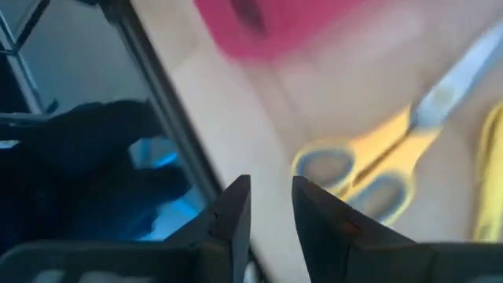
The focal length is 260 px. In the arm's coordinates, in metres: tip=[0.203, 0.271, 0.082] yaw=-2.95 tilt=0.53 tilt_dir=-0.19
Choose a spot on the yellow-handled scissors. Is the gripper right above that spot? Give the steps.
Yellow-handled scissors: pixel (357, 170)
Spot straight below the gripper: (320, 152)
Gap right in the image: about 0.026 m
Gap up in the image: about -0.009 m
Image right, in the arm's axes = (cos(yaw), sin(yaw)) = (cos(-2.95), sin(-2.95)) = (-0.982, -0.190)
Image up, in the arm's axes = (-sin(yaw), cos(yaw)) = (0.190, -0.982)
Move = gap right * image right + gap up * image up = 0.026 * (-0.982, -0.190) + (-0.009) * (0.190, -0.982) = (-0.027, 0.004) m
Target = tip + move = (0.203, 0.271) + (-0.027, 0.004) = (0.176, 0.275) m
Distance to move = sqrt((-0.027)^2 + 0.004^2) = 0.027 m
Lined up (within 0.02 m)? 0.027 >= 0.02, so no
